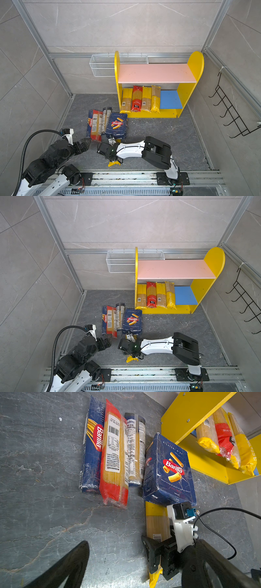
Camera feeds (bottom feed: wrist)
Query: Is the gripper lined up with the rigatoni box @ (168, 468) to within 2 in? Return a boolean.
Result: false
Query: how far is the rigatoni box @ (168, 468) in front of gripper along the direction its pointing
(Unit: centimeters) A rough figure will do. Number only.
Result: 25
